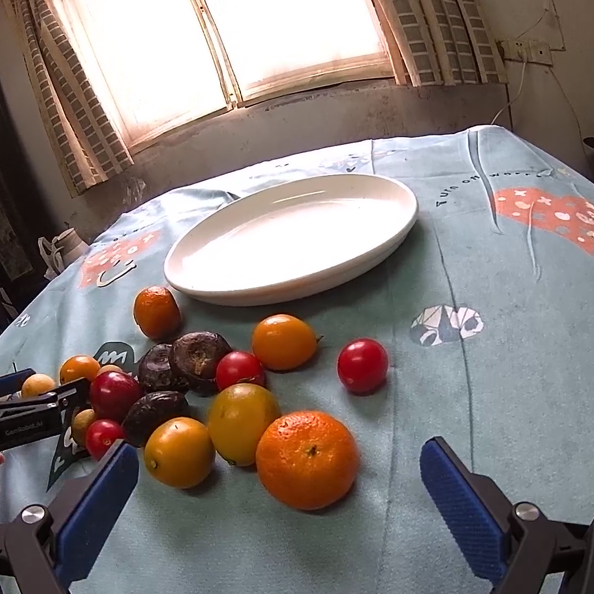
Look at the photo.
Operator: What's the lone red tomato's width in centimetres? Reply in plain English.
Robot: The lone red tomato is roughly 2.8 centimetres across.
